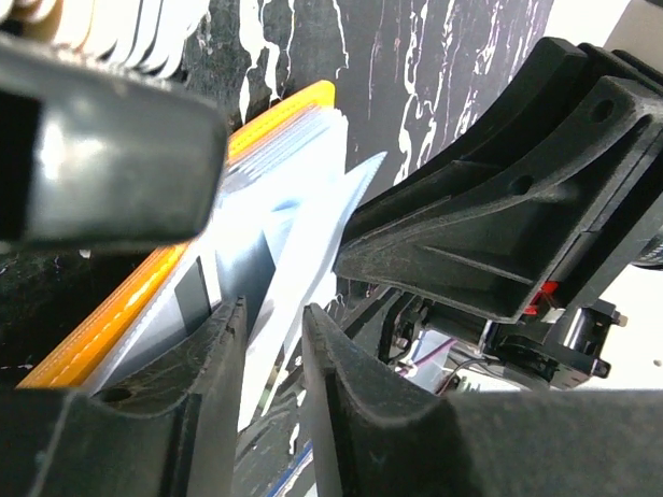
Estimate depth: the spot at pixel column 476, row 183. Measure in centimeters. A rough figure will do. 20 cm
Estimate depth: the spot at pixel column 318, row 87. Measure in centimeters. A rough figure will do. 17 cm
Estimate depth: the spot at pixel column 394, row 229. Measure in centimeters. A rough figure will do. 20 cm
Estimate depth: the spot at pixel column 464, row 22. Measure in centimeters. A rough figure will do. 31 cm
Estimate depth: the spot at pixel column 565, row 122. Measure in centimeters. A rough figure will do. 17 cm
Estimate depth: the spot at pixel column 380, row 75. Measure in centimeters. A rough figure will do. 23 cm
